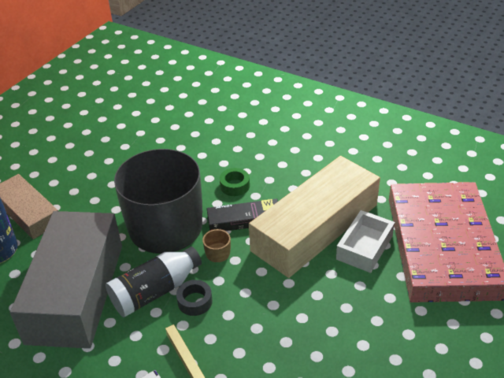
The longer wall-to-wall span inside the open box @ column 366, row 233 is 7 cm.
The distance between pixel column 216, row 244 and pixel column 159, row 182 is 14 cm.
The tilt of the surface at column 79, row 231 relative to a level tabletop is 0 deg.
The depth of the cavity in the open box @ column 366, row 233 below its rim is 2 cm.
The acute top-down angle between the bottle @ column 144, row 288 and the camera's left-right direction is 37 deg.
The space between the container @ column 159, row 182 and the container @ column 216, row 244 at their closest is 2 cm.
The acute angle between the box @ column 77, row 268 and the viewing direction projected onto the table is 7 deg.
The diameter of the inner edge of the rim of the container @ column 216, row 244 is 4 cm.
